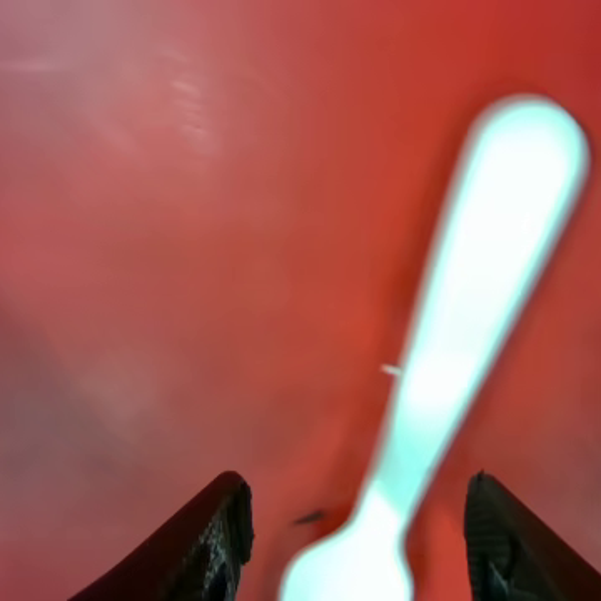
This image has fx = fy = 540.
The end effector points straight at the white spoon after shifting 0.035 metres to the right and 0.049 metres up.
Depth-wise, along the approach, the white spoon lies in front of the fingers by 0.042 metres.
